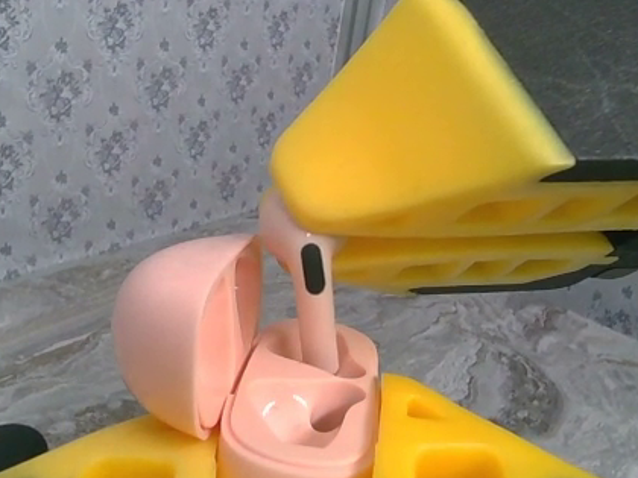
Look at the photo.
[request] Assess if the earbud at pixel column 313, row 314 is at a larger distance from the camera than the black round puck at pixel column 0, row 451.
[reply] no
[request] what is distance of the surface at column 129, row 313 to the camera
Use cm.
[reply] Its depth is about 7.2 cm.
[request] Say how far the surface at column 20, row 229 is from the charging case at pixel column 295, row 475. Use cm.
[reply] roughly 55.6 cm
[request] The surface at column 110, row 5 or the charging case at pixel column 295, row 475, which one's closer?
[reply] The charging case at pixel column 295, row 475 sits closer.
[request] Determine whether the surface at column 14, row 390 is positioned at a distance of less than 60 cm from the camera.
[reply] yes
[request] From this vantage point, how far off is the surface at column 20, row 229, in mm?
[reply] It's 547 mm away.
